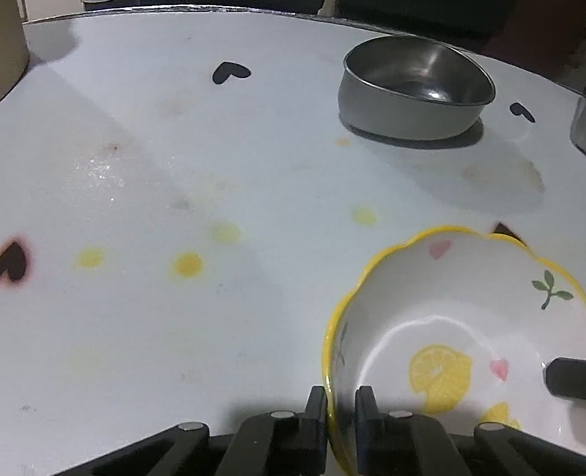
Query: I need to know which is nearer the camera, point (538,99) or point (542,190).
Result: point (542,190)
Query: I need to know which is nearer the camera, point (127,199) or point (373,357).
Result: point (373,357)
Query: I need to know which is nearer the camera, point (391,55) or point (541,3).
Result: point (391,55)
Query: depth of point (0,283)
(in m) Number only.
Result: 0.180
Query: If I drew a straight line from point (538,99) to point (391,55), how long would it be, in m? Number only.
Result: 0.192
